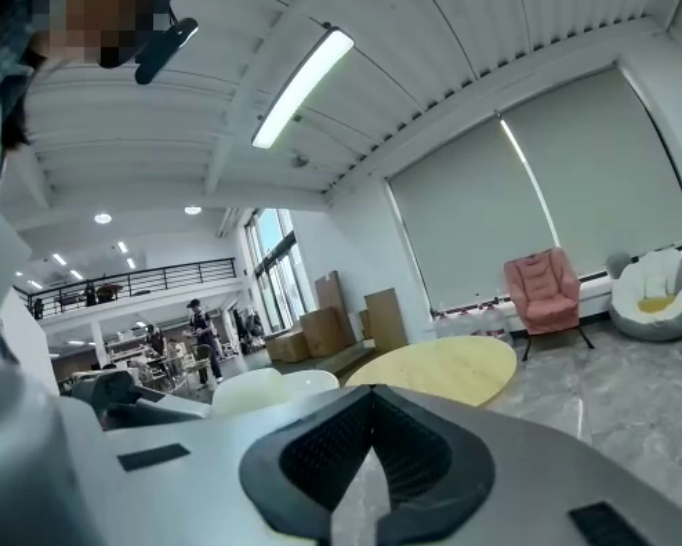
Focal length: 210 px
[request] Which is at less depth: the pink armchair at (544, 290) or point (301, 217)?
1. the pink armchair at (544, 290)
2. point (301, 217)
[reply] 1. the pink armchair at (544, 290)
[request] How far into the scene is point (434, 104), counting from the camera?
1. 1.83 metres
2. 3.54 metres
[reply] 1. 1.83 metres
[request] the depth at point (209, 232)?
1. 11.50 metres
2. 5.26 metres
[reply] 2. 5.26 metres
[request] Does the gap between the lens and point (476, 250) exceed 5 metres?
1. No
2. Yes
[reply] 1. No
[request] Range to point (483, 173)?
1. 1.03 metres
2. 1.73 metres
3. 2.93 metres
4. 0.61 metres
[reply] 2. 1.73 metres
